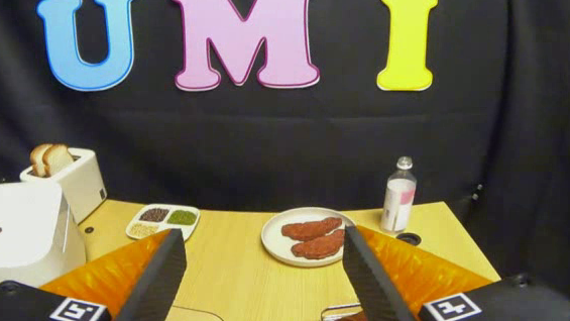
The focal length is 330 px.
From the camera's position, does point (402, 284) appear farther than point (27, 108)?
No

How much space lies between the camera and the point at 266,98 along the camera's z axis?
774 mm

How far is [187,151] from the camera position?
32.64 inches

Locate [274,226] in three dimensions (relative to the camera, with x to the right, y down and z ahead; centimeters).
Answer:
(-2.0, 16.8, 70.6)

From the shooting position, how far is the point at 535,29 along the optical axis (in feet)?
2.030

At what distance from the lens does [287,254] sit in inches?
24.60

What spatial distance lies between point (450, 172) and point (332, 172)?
1.242 ft

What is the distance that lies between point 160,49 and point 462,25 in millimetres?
801

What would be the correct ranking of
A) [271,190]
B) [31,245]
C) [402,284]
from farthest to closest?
[271,190] > [31,245] > [402,284]

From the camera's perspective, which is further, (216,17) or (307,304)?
(216,17)

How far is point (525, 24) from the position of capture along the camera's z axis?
646 mm

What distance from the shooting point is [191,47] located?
2.312 ft

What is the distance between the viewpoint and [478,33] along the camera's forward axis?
71.9 centimetres

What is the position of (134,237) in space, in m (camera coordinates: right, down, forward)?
(-0.318, 0.208, 0.642)

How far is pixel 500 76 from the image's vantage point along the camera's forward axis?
77.8cm

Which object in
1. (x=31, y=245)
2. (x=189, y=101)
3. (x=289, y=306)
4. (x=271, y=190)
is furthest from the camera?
(x=271, y=190)

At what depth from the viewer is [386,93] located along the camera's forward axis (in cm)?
78.4

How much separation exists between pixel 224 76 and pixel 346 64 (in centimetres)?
30.1

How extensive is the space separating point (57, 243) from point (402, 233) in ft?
2.113

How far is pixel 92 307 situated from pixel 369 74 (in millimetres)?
790

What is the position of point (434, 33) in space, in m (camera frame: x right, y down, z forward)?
(0.399, -0.349, 0.718)

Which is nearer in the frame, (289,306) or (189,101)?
(289,306)

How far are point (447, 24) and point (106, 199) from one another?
106.7cm
